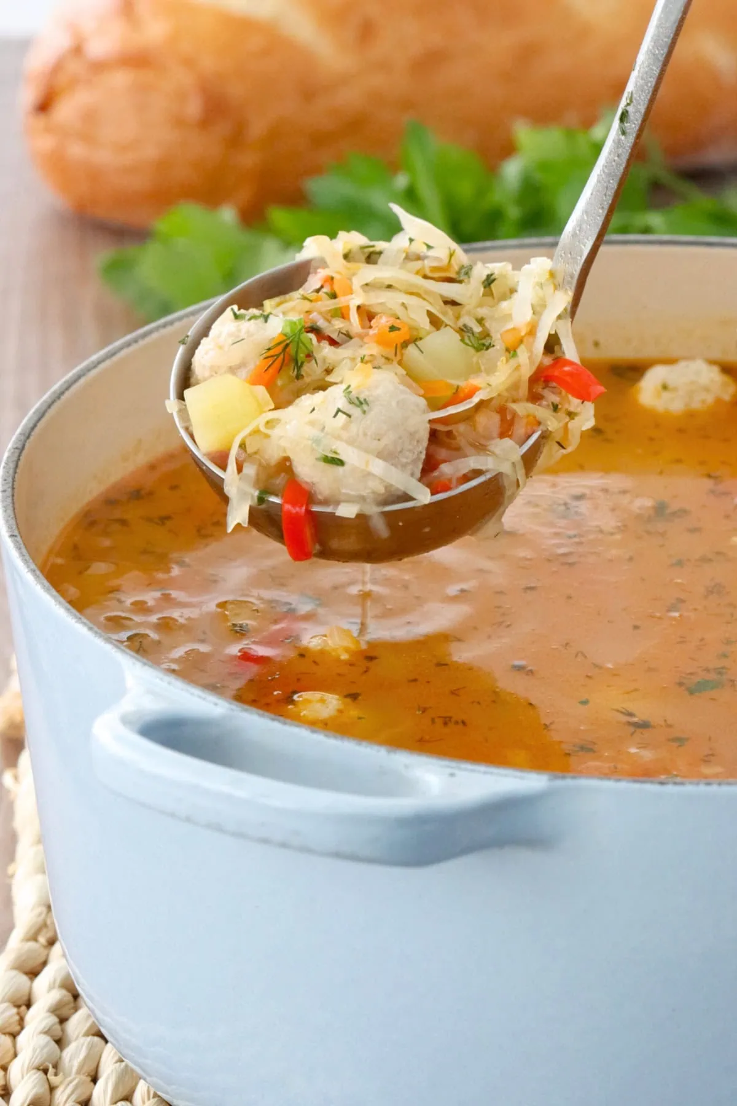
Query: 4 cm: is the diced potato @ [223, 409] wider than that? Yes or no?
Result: no
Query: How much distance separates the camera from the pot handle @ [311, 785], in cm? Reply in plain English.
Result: Around 42.7 cm.
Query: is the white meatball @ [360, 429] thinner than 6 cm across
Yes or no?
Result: yes
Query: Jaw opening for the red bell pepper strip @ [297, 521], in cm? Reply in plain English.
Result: Approximately 0.7 cm.
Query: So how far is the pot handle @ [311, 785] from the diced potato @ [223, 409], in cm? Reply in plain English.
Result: roughly 12.8 cm
